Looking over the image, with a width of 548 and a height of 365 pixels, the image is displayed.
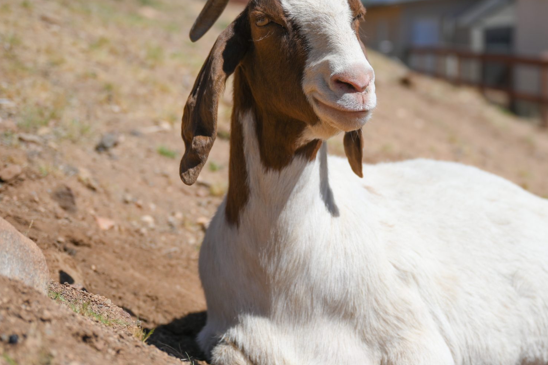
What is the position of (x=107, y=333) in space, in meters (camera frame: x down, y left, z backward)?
(0.59, 0.64, -2.58)

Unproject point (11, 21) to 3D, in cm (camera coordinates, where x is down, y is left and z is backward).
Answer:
(-177, 285, -723)

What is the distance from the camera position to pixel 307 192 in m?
3.02

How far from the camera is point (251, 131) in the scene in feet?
10.0

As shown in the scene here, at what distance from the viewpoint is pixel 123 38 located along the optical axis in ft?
27.1

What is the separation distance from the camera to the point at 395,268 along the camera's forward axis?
3194mm

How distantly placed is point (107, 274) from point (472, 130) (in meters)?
6.76

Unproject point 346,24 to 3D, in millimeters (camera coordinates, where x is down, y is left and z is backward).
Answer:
(-669, -307, -2667)

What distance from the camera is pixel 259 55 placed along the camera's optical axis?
2.87 m

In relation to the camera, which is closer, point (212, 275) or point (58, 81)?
point (212, 275)

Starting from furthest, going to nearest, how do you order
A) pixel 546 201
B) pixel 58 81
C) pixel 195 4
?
pixel 195 4 → pixel 58 81 → pixel 546 201

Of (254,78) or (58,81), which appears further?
(58,81)

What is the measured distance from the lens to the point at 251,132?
3.06 metres

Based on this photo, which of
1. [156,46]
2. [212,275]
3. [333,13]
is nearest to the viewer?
[333,13]

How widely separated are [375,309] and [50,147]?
2.97m

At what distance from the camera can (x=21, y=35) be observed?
6.86m

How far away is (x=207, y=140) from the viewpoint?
2.86 m

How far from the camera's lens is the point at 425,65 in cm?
2345

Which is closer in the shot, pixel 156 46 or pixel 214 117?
pixel 214 117

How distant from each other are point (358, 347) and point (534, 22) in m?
18.8

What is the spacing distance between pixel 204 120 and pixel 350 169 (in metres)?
1.21

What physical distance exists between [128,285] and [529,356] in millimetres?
2350

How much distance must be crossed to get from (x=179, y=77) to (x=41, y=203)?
3359mm
